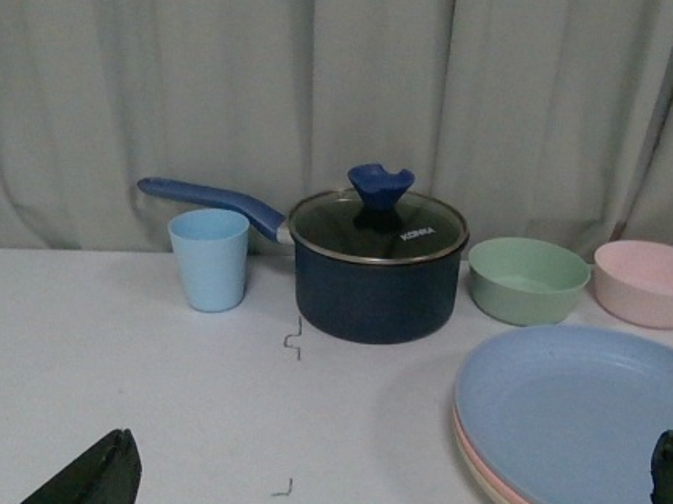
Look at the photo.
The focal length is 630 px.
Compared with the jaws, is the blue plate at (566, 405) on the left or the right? Right.
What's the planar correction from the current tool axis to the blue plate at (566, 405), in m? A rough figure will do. Right by 0.18 meters, then down by 0.25 meters.
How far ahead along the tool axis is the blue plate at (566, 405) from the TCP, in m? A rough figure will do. 0.31 meters.
